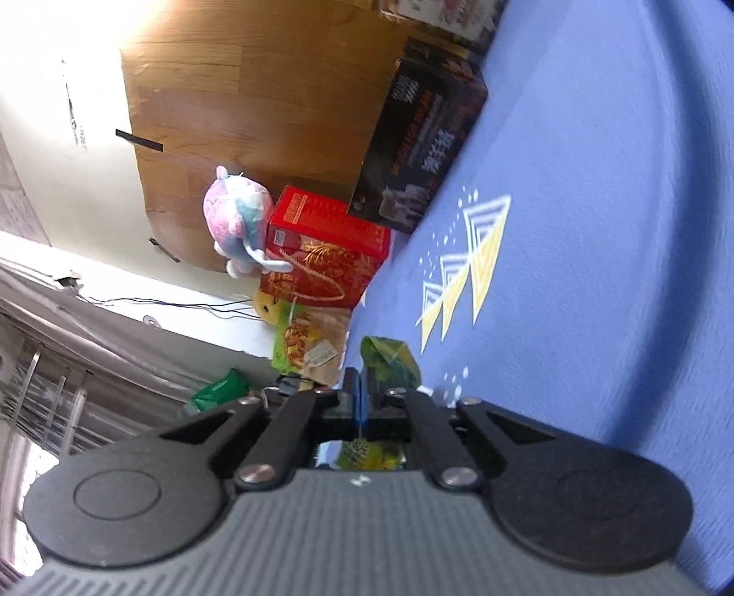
How far from the camera would you say the surface at <86, 384> is in centimeters? Reply in plain English. -> Maybe 163.9 centimeters.
Would the surface at <394, 184> be more than 20 centimeters from the camera in this shot? -> Yes
Depth-wise, which is further back, the surface at <522, 346> or the surface at <99, 374>? Reply in plain English. -> The farther one is the surface at <99, 374>.
Is the surface at <320, 185> nearer than 30 centimeters to the camera or not? -> No
